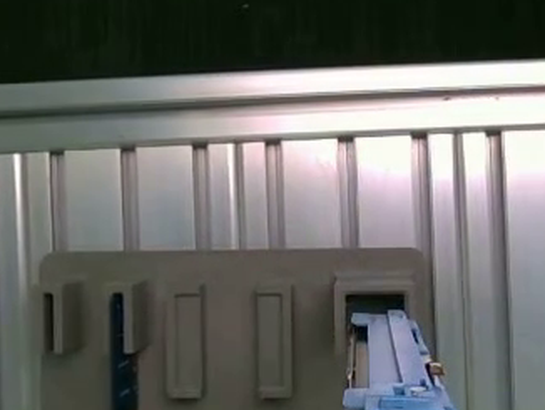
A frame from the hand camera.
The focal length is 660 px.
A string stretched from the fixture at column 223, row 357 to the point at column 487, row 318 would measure 14.2 cm.
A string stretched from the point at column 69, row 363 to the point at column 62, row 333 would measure 2.9 cm.
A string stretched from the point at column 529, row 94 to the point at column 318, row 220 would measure 13.2 cm.
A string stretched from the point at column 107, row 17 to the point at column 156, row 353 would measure 98.8 cm.
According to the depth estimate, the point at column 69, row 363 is 36.7 cm from the camera.
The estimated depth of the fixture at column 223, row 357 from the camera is 35.3 cm.
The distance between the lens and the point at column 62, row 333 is 34.6 cm.
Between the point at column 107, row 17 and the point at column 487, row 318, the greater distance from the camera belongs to the point at column 107, row 17.
